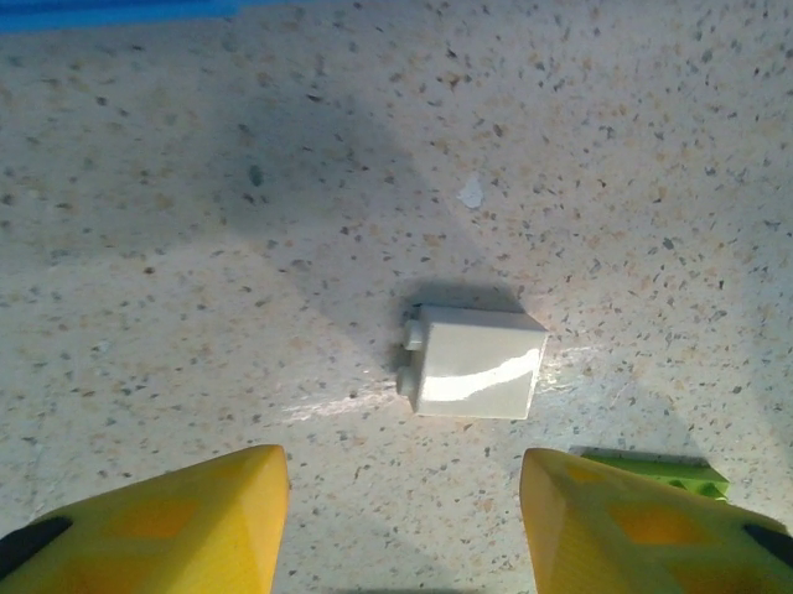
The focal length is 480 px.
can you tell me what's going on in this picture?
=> two yellow gripper fingers reach in over a speckled surface with a white toy brick in the middle, a bit of a green piece at the lower right and a blue strip along the top edge.
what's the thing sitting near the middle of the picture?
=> a white toy brick
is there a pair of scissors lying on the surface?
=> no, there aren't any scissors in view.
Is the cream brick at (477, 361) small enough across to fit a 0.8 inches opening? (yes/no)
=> no
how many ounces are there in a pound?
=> there are 16 ounces in a pound.
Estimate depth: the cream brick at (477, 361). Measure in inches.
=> 5.8
